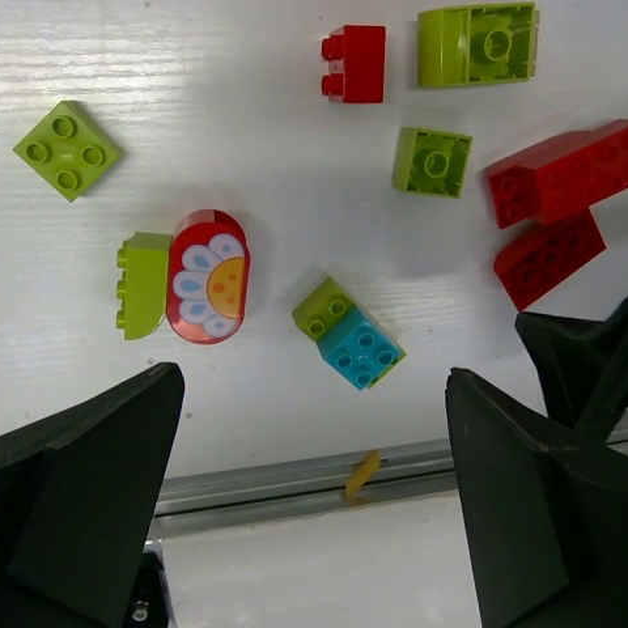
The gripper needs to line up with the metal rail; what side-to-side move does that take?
left: 1.1 cm
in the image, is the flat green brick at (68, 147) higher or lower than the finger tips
higher
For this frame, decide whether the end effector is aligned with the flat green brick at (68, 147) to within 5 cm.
no
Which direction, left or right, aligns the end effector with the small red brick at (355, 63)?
right
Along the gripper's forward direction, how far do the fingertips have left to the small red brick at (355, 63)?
around 14.9 cm
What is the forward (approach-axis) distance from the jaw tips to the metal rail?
around 5.7 cm
